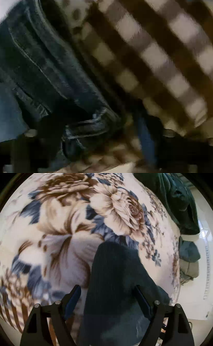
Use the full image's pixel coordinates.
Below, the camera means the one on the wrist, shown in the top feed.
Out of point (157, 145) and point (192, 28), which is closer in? Point (157, 145)
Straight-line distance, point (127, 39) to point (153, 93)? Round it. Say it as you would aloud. Six centimetres
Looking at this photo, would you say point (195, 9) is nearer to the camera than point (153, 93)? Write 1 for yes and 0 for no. 1
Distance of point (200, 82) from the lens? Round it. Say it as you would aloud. Thirteen centimetres
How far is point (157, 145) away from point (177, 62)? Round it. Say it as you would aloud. Eight centimetres
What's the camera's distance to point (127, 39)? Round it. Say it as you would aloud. Fourteen centimetres
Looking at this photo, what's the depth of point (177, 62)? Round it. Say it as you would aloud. Thirteen centimetres
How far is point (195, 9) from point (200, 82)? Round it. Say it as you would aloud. Six centimetres
